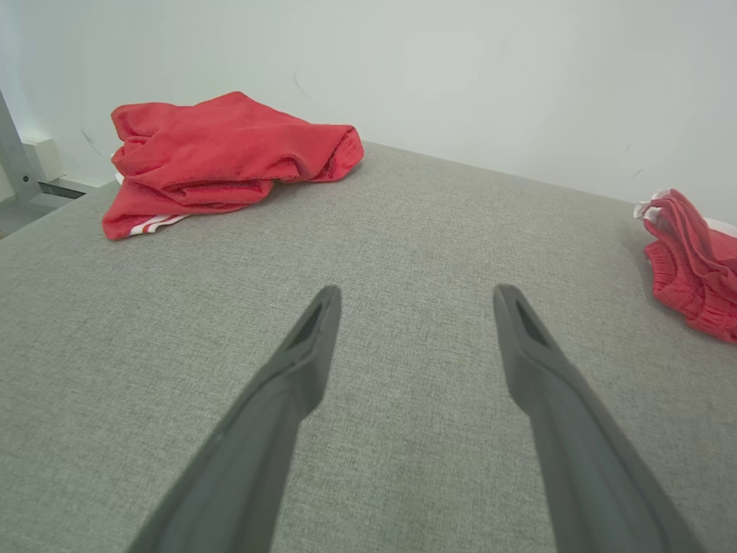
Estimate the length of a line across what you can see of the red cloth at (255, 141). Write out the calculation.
True size ≈ 18.5 cm
Endpoints: (119, 172), (331, 124)
Apparent size = sqrt((331 - 119)^2 + (172 - 124)^2) = 217 px
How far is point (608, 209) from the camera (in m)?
0.424
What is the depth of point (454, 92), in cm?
60.0
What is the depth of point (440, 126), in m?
0.633
